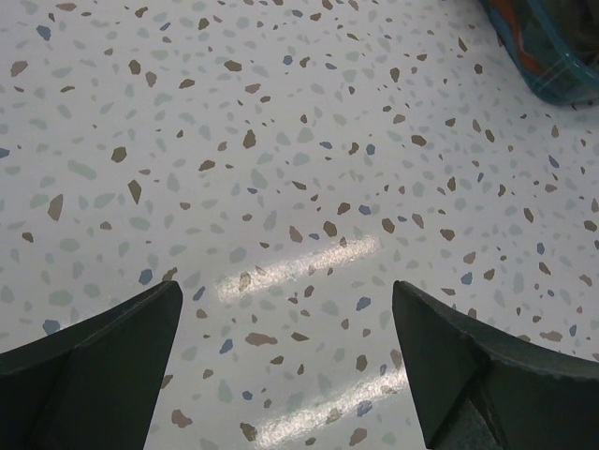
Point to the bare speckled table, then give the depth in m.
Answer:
[282, 141], 0.430 m

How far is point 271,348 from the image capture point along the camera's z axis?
14.18 inches

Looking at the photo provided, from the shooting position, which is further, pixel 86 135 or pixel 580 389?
pixel 86 135

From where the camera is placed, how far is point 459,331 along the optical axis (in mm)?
92

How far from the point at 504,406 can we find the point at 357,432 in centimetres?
33.1

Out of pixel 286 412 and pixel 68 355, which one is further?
pixel 286 412

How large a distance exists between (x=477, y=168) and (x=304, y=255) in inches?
10.55

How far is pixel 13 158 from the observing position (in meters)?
0.360

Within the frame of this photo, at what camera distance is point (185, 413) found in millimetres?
328

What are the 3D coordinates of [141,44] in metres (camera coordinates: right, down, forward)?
(-0.194, -0.217, 0.428)

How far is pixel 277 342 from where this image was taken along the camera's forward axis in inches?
14.30

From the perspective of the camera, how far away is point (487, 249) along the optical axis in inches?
17.60

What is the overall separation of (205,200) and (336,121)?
0.190 metres

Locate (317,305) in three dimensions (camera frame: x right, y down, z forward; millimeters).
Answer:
(13, 81, 382)

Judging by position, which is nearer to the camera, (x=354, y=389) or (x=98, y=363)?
(x=98, y=363)

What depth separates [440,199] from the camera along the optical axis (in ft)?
1.489

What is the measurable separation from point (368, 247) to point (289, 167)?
12.9cm

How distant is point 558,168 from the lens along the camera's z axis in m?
0.512
